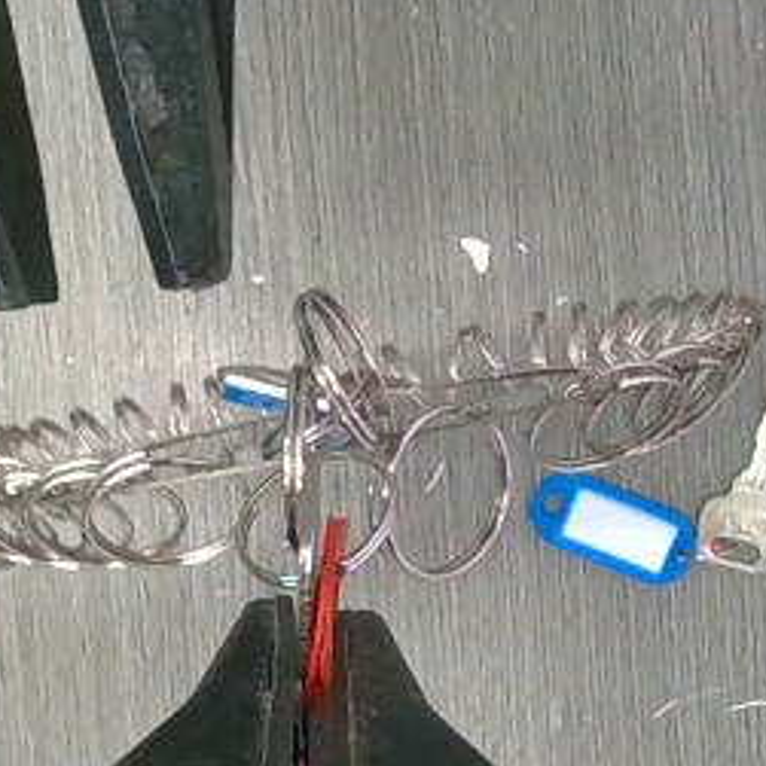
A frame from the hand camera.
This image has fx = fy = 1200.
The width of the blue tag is 22 mm.
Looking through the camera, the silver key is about 343 mm away.
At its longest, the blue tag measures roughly 50 mm.
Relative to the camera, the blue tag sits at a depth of 344 mm.
